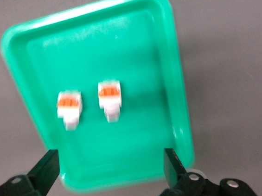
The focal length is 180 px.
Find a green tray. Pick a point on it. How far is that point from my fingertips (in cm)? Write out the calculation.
Where the fingertips would meet: pixel (112, 160), depth ~ 16.4 cm
Green tray: pixel (149, 35), depth ~ 29.7 cm
Ahead = object depth - fingertip depth = 29.7 - 16.4 = 13.3 cm
Right of the fingertips ~ 5.4 cm
Down from the fingertips ~ -15.7 cm
Total distance = sqrt(ahead**2 + right**2 + down**2) = sqrt(13.3**2 + 5.4**2 + (-15.7)**2) = 21.3 cm
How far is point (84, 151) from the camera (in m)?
0.375
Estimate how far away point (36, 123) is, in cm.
32.8
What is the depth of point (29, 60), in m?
0.312
